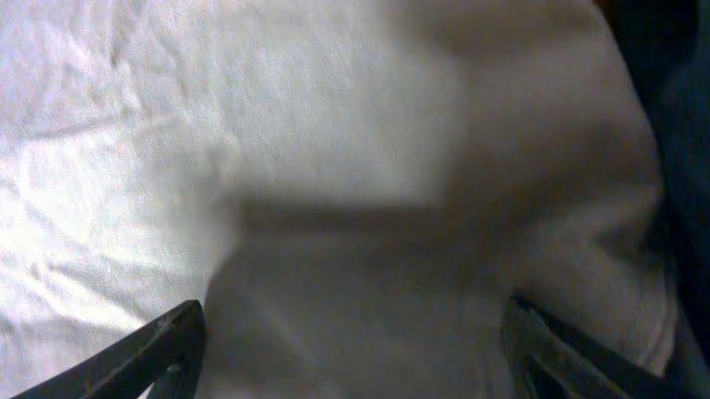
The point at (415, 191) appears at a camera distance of 4 inches.
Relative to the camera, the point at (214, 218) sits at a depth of 4 inches.
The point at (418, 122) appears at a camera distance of 4 inches.
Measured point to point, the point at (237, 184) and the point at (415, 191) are 2 inches apart.
